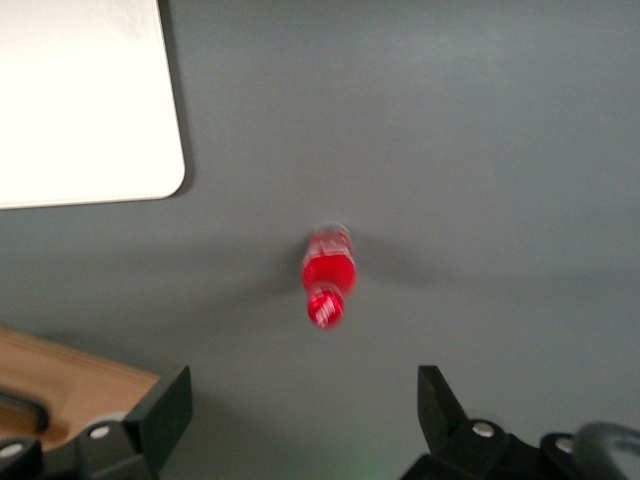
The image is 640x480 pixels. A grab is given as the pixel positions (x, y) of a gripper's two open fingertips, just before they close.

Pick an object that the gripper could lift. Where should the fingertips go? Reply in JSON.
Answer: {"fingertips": [[293, 302], [358, 299]]}

